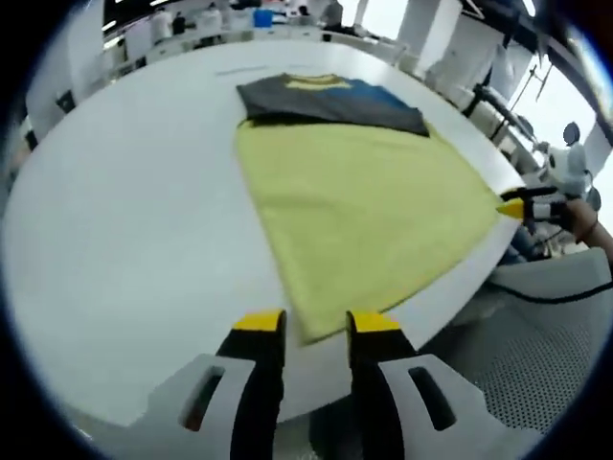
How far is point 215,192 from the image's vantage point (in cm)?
16.8

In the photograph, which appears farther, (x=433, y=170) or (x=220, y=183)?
(x=433, y=170)

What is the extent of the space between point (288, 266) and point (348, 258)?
0.05m

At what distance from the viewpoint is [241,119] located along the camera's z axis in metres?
0.23

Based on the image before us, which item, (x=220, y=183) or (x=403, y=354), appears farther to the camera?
(x=220, y=183)

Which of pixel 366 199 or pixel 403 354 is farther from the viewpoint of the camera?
pixel 366 199

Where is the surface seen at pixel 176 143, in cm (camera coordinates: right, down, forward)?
(-17.2, -10.3, 19.7)

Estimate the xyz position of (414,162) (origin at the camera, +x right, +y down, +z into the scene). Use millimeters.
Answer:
(135, -85, 242)

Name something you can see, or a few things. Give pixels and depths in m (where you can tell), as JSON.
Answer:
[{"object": "white table", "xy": [115, 220]}, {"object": "yellow garment", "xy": [364, 206], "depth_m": 0.185}]

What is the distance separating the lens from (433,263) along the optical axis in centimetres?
16.5

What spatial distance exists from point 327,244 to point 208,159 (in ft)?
0.50

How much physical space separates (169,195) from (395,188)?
0.23 meters

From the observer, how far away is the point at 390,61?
1.80m

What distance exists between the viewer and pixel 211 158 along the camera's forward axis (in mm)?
189

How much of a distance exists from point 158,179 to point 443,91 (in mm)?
5019

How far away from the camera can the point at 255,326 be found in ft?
0.28

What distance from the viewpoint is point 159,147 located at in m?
0.19

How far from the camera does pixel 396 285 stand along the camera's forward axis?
0.15m
